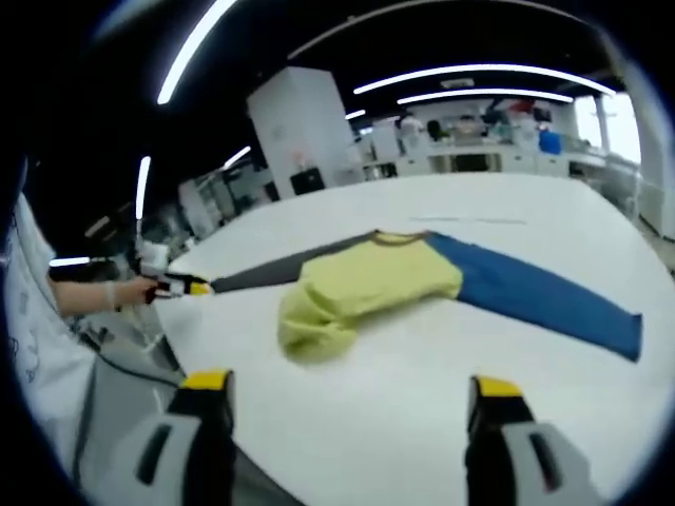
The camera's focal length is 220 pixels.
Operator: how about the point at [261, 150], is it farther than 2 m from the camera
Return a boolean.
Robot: True
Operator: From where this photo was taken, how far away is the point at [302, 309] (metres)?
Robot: 0.27 m
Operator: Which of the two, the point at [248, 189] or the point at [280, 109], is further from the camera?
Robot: The point at [248, 189]
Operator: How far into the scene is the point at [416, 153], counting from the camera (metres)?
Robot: 2.13 m
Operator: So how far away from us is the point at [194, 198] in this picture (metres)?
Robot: 4.54 m
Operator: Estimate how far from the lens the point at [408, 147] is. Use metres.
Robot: 2.15 m
